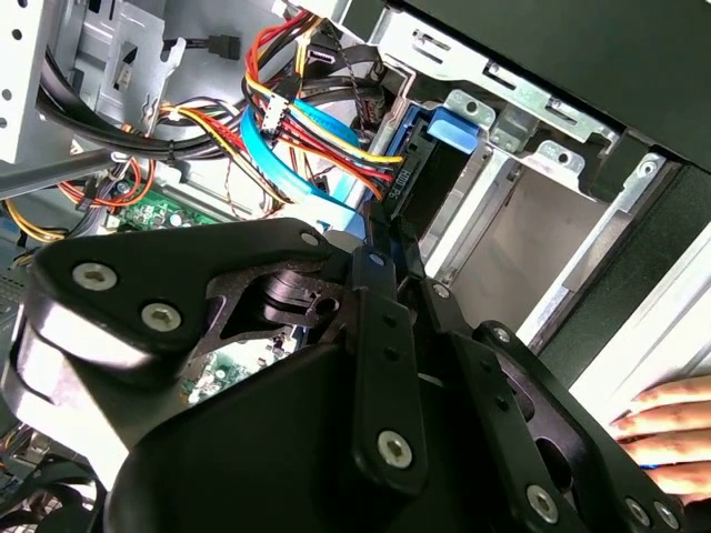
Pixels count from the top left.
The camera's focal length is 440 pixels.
> Who's closer to the camera, the surface at (130, 249) or the surface at (642, 210)?
1: the surface at (130, 249)
2: the surface at (642, 210)
1
> Say whether the surface at (123, 344) is located less than 45 millimetres from the camera that shot this.
1: No
2: Yes
1
> what is distance of the surface at (398, 102) to the camera
1: 377 millimetres
2: 88 millimetres
3: 182 millimetres
3
> What's nearer the camera in this picture, the surface at (337, 214) or the surface at (130, 137)?
1: the surface at (337, 214)
2: the surface at (130, 137)
1
> how far is the surface at (398, 102) from the surface at (337, 214) in real life
1: 59 millimetres
2: 87 millimetres
1
> how far between the surface at (130, 137) and the surface at (130, 249)
1: 336 millimetres
2: 197 millimetres
2
